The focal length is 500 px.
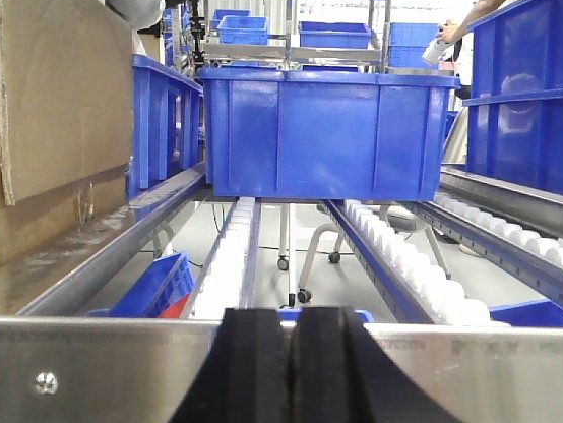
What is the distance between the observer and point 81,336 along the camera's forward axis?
206mm

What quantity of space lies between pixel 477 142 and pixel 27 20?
918mm

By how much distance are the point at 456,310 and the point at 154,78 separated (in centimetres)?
52.3

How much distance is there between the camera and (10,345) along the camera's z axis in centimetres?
20.5

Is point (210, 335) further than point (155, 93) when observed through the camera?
No

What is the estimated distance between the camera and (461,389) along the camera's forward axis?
0.690ft

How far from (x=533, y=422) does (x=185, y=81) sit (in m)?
0.752

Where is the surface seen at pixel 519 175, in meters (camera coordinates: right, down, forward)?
(0.422, -0.064, 0.894)

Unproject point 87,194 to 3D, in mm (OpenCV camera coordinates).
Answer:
(-165, -14, 430)

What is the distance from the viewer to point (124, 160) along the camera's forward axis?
0.546m

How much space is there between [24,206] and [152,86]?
416 millimetres

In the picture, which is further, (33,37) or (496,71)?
(496,71)

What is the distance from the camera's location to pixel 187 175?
77.3cm

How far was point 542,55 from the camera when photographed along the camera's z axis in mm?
818

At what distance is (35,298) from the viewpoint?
10.64 inches

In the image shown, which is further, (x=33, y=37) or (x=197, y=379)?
(x=33, y=37)

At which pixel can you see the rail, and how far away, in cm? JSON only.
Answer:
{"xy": [91, 384], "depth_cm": 20.4}

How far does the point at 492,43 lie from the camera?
0.975 meters
